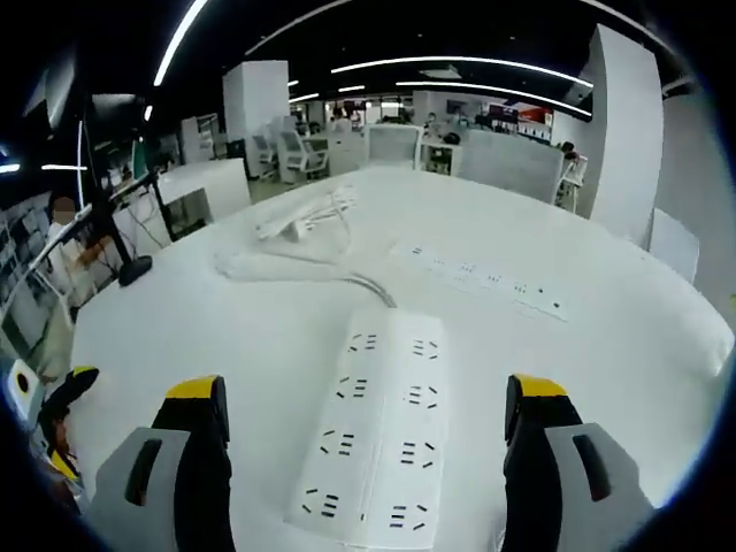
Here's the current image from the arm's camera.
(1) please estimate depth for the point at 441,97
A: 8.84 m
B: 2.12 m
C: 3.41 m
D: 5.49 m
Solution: C: 3.41 m
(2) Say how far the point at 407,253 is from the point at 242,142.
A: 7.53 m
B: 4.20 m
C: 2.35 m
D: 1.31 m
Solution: B: 4.20 m
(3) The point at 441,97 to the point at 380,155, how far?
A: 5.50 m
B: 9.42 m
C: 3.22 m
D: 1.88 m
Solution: C: 3.22 m
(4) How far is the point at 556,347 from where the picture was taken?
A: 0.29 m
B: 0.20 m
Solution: B: 0.20 m
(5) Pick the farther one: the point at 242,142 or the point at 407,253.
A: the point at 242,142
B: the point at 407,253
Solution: A: the point at 242,142
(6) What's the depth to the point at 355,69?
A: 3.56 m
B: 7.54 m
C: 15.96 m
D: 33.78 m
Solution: A: 3.56 m
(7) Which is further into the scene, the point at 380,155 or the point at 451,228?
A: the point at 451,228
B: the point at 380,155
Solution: B: the point at 380,155
